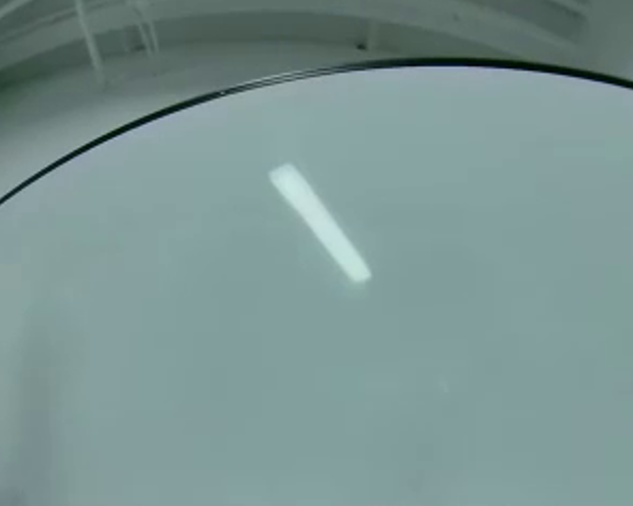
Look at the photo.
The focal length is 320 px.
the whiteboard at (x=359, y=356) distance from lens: 14.0 centimetres.
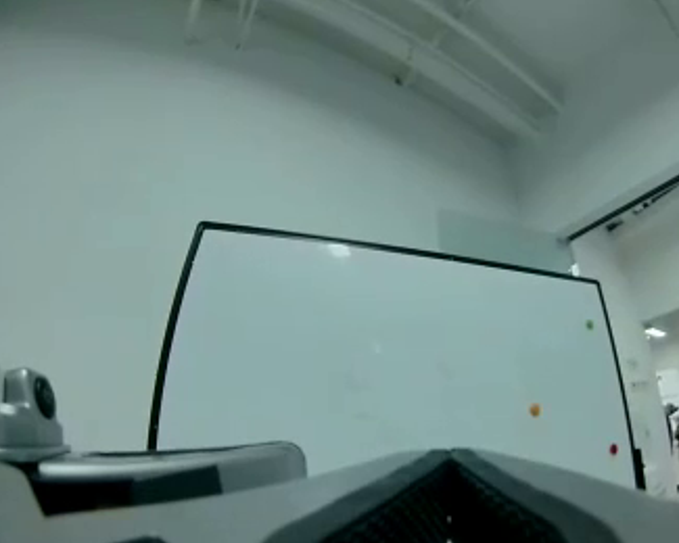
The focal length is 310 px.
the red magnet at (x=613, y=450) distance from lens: 55.9 centimetres.
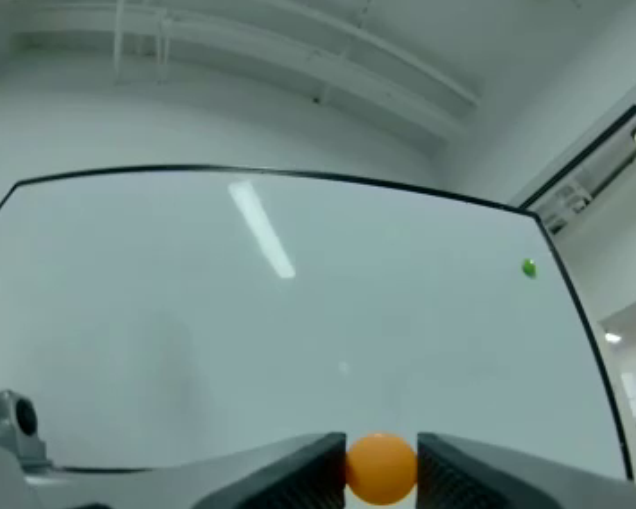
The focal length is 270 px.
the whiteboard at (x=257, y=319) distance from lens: 30.2 centimetres.
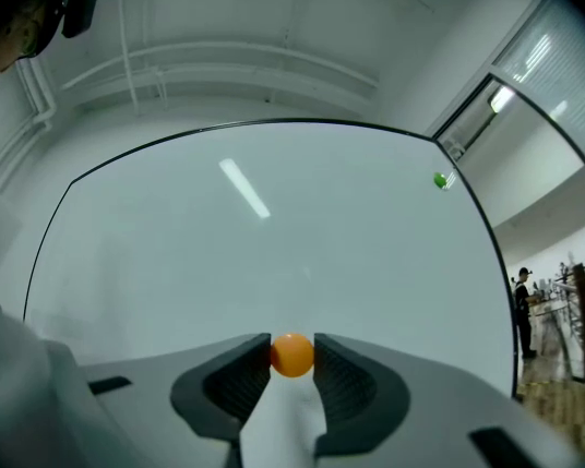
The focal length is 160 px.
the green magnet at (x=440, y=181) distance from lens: 23.2 centimetres.
